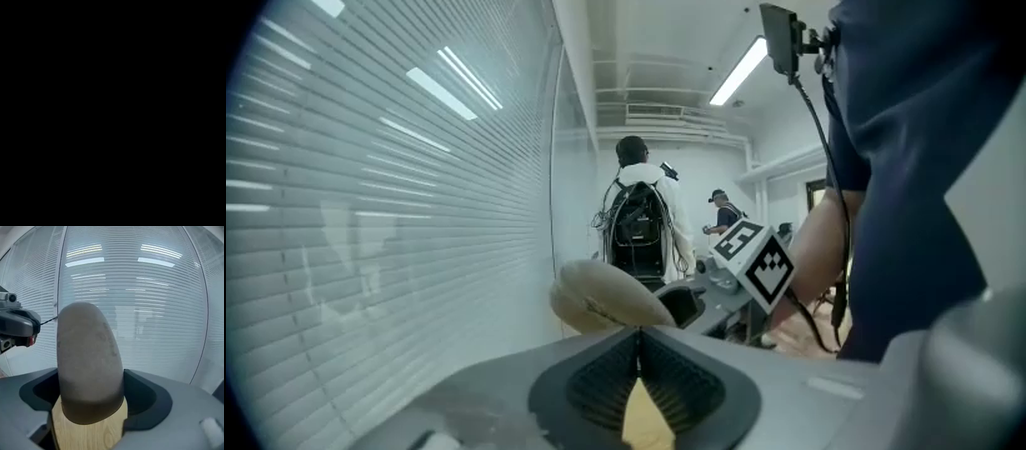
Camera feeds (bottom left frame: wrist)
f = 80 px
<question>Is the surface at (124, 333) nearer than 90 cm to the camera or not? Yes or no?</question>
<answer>yes</answer>
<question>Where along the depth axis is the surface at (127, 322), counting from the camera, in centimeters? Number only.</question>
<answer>46.3</answer>
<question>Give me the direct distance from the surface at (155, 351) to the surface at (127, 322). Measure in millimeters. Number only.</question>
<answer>260</answer>
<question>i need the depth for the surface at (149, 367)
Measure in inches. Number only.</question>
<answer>20.9</answer>
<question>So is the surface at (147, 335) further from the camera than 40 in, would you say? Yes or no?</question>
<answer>no</answer>
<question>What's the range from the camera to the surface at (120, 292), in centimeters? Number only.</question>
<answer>42.2</answer>
